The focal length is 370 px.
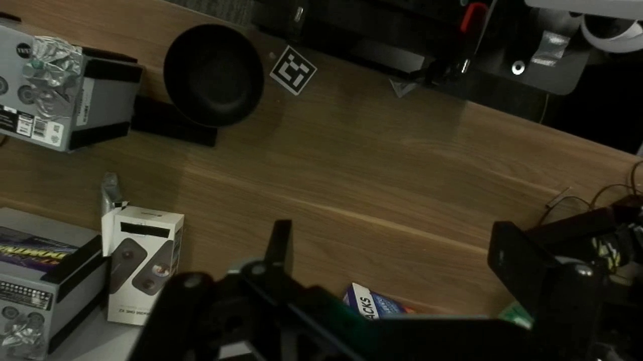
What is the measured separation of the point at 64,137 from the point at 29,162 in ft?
0.99

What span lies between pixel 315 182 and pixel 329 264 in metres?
0.19

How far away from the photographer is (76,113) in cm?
51.1

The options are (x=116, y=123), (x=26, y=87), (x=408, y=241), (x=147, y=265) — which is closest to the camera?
(x=26, y=87)

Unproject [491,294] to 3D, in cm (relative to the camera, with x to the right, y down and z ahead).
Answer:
(38.3, 25.5, 83.6)

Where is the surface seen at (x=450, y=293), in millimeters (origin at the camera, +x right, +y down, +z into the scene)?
(290, 251, 833)

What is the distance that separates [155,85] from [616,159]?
92.6cm

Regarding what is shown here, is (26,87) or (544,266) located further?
(26,87)

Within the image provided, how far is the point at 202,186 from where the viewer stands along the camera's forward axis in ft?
2.45

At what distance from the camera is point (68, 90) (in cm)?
49.3

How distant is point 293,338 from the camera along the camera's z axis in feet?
0.31

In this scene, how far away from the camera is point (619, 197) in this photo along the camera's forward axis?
2.563 feet

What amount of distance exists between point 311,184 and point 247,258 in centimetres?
21.7

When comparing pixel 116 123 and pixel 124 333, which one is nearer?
pixel 116 123

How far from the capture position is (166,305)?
0.10m

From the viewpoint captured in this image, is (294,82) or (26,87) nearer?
(26,87)

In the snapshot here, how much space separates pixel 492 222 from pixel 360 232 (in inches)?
11.16

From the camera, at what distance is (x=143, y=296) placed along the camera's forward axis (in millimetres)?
730

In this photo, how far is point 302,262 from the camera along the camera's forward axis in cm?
80.2

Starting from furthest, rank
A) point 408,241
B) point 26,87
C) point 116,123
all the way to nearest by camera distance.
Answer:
point 408,241 → point 116,123 → point 26,87

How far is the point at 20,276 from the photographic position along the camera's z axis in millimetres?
564

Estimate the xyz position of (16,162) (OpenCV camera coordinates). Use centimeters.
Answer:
(-59.8, -4.0, 72.0)

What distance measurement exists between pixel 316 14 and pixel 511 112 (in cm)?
115.3
